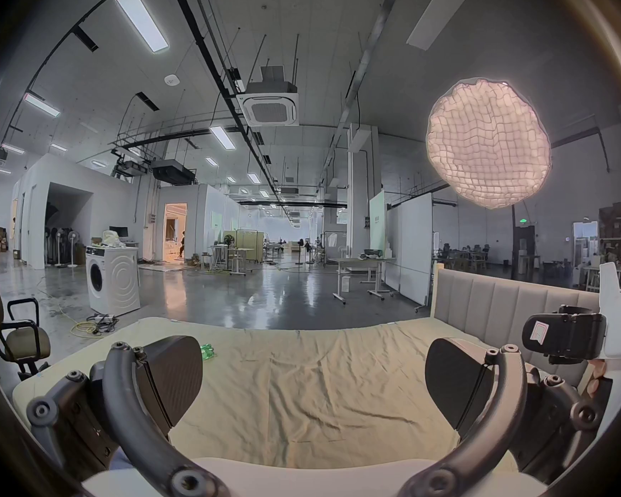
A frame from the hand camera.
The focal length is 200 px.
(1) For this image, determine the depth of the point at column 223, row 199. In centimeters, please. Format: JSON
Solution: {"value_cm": 737.4}
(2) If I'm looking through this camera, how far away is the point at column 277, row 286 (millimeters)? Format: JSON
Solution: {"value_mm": 4581}
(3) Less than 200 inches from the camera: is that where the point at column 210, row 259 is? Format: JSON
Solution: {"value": false}
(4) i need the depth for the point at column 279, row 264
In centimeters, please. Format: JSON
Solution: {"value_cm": 715.8}
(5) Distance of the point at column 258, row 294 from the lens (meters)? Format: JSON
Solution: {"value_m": 3.825}
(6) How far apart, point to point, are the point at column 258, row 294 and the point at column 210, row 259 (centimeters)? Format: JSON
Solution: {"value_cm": 342.9}
